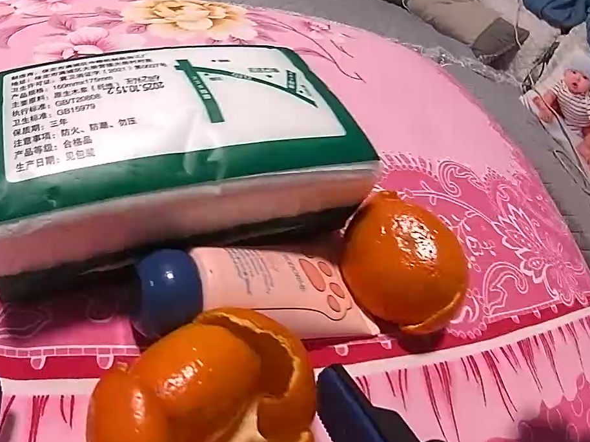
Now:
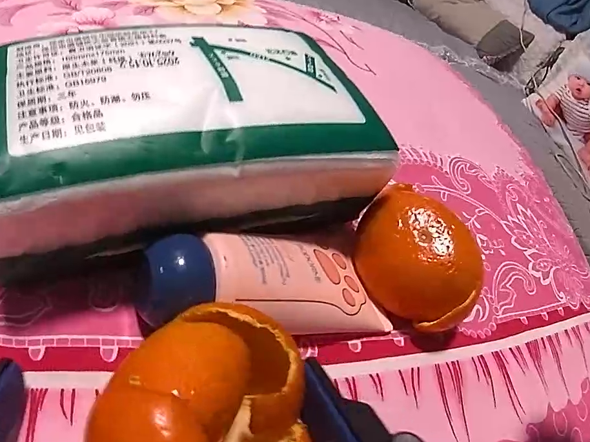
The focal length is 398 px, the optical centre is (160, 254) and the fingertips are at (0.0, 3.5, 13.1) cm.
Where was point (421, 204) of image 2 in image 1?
[405, 210]
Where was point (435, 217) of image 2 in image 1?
[418, 222]
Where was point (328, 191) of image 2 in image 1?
[311, 203]
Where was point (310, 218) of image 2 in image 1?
[295, 229]
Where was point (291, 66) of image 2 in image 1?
[272, 84]
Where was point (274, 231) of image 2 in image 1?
[259, 243]
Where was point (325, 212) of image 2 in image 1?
[308, 223]
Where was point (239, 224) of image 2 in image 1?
[224, 239]
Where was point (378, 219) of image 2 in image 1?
[362, 227]
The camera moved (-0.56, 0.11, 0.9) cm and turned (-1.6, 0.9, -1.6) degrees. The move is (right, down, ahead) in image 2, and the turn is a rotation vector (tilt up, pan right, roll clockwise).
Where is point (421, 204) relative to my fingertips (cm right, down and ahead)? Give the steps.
In image 1: (405, 210)
Lens distortion: too large to triangulate
Depth ≈ 14.0 cm
Right of the camera ≈ 11.0 cm
Down from the camera ≈ -2.1 cm
From the fingertips = (right, down, depth) − fingertips = (11.0, -2.1, 14.0) − (0.0, 3.5, 13.1) = (11.0, -5.6, 0.9) cm
Would closing now pinch that exact spot? no
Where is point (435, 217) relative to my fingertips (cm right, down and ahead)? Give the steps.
In image 1: (418, 222)
Lens distortion: too large to triangulate
Depth ≈ 13.6 cm
Right of the camera ≈ 11.4 cm
Down from the camera ≈ -1.6 cm
From the fingertips = (right, down, depth) − fingertips = (11.4, -1.6, 13.6) − (0.0, 3.5, 13.1) = (11.4, -5.1, 0.5) cm
Would closing now pinch that exact spot? no
